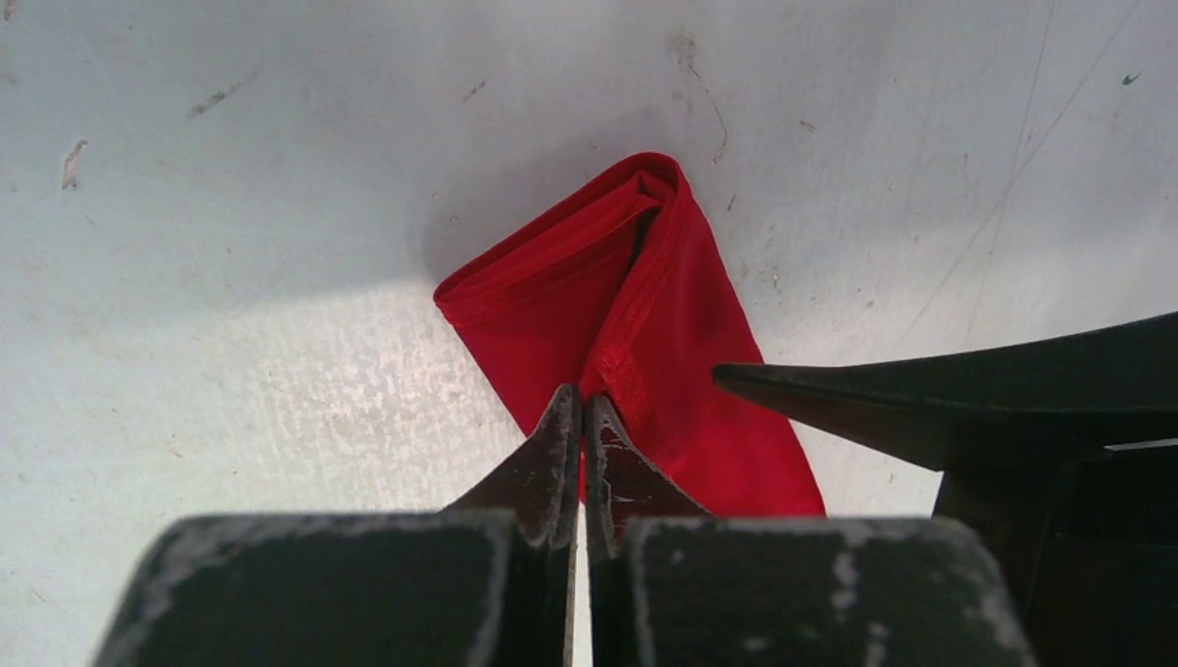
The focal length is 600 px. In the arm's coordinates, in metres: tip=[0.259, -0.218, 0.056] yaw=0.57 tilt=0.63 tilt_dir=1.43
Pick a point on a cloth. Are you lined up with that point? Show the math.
Cloth: pixel (595, 305)
Spot straight below the gripper: (526, 341)
Offset right in the image ≈ 0.021 m
Offset up in the image ≈ 0.009 m
Image right, in the arm's axes = (cos(yaw), sin(yaw)) = (cos(0.57), sin(0.57)) = (0.842, 0.540)
Image up, in the arm's axes = (-sin(yaw), cos(yaw)) = (-0.540, 0.842)
Move = offset right * image right + offset up * image up = 0.021 * (0.842, 0.540) + 0.009 * (-0.540, 0.842) = (0.013, 0.019) m
New position = tip + move = (0.259, -0.218) + (0.013, 0.019) = (0.272, -0.199) m
Length of the move = sqrt(0.013^2 + 0.019^2) = 0.023 m
Lined up (within 0.02 m)? 0.023 >= 0.02, so no
